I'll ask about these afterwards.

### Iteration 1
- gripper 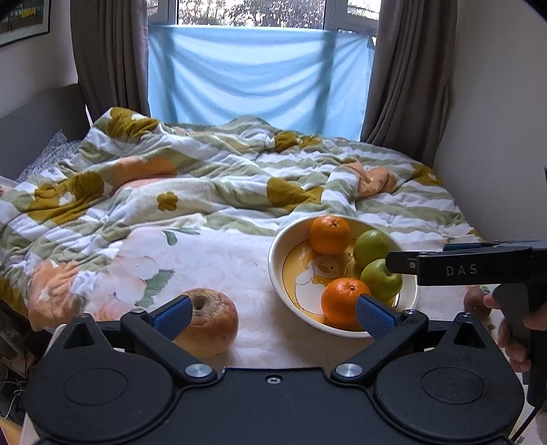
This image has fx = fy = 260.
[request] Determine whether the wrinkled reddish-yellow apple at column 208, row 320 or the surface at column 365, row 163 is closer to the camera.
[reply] wrinkled reddish-yellow apple at column 208, row 320
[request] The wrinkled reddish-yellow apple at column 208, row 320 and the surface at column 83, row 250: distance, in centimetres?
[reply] 60.6
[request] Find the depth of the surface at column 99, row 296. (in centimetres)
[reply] 27.3
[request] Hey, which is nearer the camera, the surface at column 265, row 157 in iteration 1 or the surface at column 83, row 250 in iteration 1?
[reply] surface at column 83, row 250 in iteration 1

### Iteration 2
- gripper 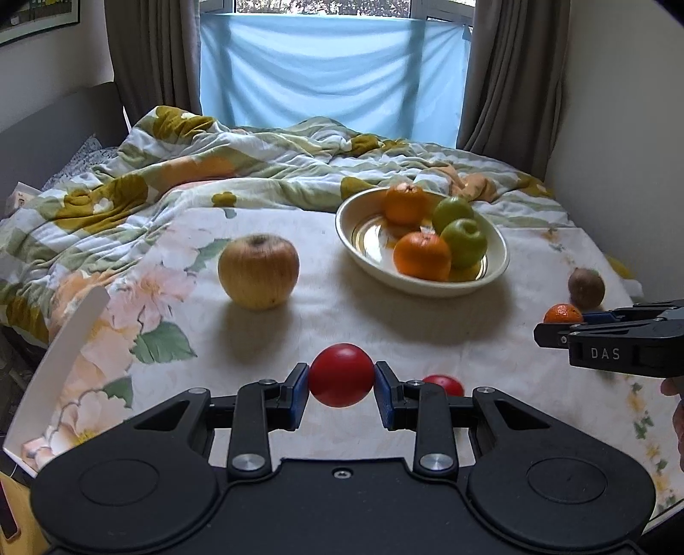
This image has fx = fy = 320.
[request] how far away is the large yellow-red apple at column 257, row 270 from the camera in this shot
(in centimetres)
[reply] 24.8
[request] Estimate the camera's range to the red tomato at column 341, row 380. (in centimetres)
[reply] 13.6
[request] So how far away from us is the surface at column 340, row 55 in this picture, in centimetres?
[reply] 116.5
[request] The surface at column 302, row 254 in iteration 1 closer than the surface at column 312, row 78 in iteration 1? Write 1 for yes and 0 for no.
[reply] 1
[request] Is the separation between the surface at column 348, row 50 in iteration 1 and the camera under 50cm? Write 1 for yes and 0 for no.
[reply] 0
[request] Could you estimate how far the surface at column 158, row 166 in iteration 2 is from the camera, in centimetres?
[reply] 79.1
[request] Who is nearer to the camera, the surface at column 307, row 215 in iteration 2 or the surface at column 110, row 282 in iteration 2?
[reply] surface at column 307, row 215 in iteration 2
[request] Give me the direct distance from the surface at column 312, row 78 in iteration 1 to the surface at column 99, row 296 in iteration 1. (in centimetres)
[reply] 144.2
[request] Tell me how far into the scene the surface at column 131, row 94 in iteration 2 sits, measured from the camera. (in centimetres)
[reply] 107.6
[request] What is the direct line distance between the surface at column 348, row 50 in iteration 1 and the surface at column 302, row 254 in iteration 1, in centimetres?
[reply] 135.9
